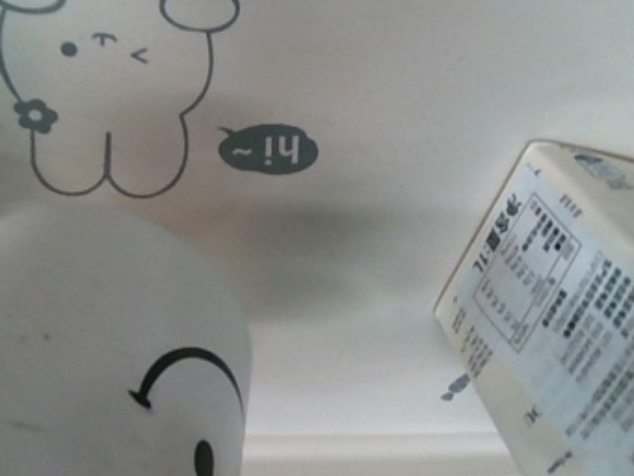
**I need to know: is pixel (415, 216) nearer the camera than pixel (99, 365) is?**
no

**Could you tell me how far apart pixel (415, 216) and pixel (97, 58) really are?**
about 11 cm

**More than 27 cm between the camera and pixel (97, 58)?**
no

**Taking pixel (296, 145) as the closer one, how much farther is pixel (356, 283)?**
about 3 cm

**Tell me the distance between the camera and pixel (155, 60).**
about 18 cm

**What's the depth to pixel (263, 60)?**
about 19 cm

**How far is it from pixel (263, 60) over to pixel (155, 60)?**
about 3 cm

